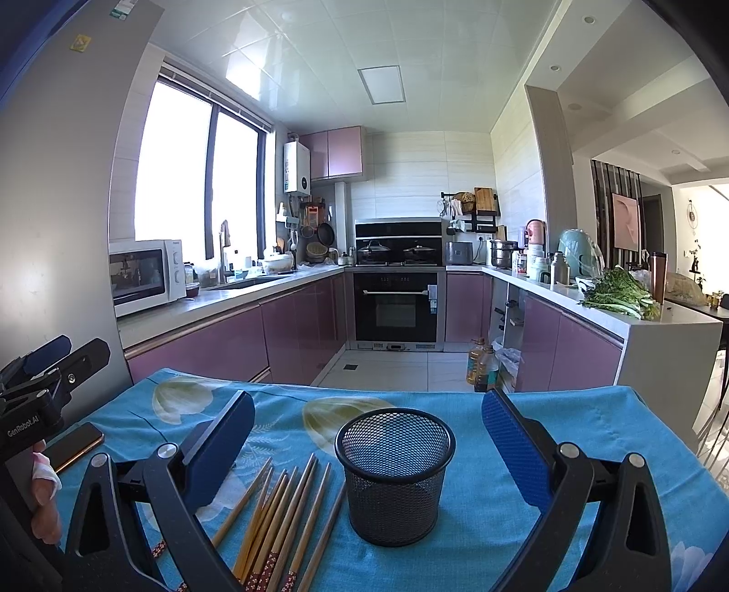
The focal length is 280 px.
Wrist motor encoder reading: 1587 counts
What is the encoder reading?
1587 counts
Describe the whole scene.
A bright kitchen with purple cabinets, a built-in oven and a large window is seen through a wide-angle lens. In front is a surface with a blue patterned cloth, holding a black mesh cup and several wooden chopsticks. Gripper jaws reach in from the lower edge, and leafy greens lie on the counter to the right.
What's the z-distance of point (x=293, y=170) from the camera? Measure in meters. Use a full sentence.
The camera depth at point (x=293, y=170) is 2.35 m.
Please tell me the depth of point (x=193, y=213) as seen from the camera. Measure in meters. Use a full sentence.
Seen from the camera, point (x=193, y=213) lies at a depth of 1.51 m.
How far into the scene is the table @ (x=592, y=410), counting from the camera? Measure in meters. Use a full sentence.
Seen from the camera, the table @ (x=592, y=410) lies at a depth of 0.30 m.
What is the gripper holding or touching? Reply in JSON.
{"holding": null, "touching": null}
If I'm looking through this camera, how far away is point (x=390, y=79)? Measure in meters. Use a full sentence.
Measured from the camera, point (x=390, y=79) is 1.54 m away.
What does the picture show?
It shows a kitchen with a blue-clothed table in the foreground, where a black mesh cup stands beside some chopsticks and open gripper jaws.
